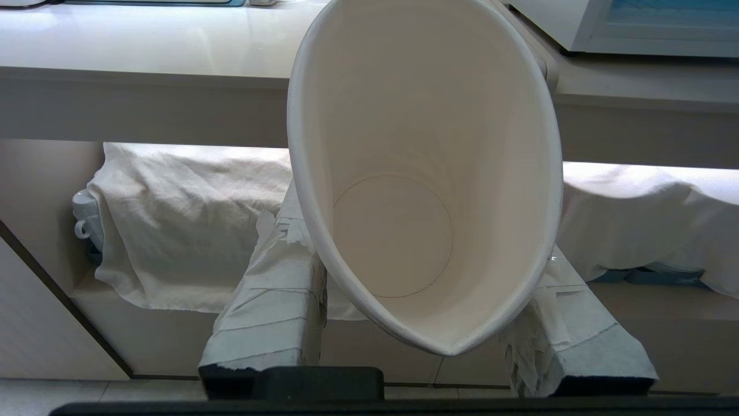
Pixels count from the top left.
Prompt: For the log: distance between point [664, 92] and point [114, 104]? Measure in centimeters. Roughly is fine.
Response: 71 cm.

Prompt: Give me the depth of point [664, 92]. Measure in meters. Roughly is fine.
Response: 0.47 m.

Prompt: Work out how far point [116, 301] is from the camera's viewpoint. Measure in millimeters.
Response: 799 mm.

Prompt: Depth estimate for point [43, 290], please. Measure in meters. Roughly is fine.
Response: 0.74 m.

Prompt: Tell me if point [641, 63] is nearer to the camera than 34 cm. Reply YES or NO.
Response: NO.

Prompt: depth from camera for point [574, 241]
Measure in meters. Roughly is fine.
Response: 0.77 m.

